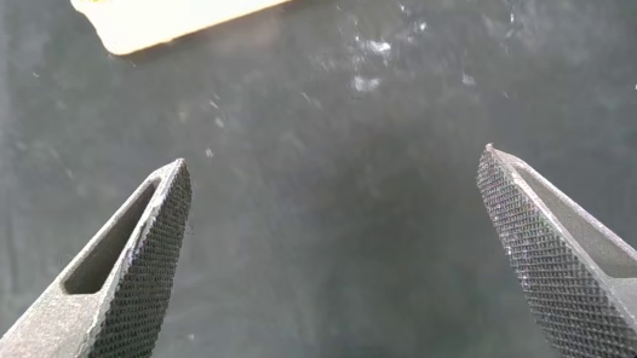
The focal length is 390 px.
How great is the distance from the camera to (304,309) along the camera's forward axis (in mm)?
329

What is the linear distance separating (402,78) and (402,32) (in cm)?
6.5

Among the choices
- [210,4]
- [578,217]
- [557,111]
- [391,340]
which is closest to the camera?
[578,217]

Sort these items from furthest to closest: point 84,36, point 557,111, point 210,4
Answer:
point 84,36, point 210,4, point 557,111

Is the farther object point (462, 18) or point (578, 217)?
point (462, 18)

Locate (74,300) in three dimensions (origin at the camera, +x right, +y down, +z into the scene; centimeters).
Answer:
(-4.7, 2.4, 7.3)

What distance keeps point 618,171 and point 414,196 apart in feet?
0.625

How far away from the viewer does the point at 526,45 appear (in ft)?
1.426

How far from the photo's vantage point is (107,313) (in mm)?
72

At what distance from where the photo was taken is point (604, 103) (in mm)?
402

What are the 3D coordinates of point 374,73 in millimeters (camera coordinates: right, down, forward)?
(60, -114, 426)

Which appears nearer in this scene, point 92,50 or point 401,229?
point 401,229

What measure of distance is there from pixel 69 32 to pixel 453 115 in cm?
47.0

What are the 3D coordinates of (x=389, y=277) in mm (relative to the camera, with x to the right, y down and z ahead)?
(60, 85, 338)

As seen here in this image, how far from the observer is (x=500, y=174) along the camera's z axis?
4.49 inches

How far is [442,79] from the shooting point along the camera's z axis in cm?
42.0

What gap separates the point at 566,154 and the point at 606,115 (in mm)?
64

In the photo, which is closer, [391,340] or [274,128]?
[391,340]

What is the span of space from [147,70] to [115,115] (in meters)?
0.065

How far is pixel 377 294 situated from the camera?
33.2 cm

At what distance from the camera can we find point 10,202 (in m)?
0.380

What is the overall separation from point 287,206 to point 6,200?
0.288m

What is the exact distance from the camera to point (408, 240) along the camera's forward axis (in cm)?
35.0
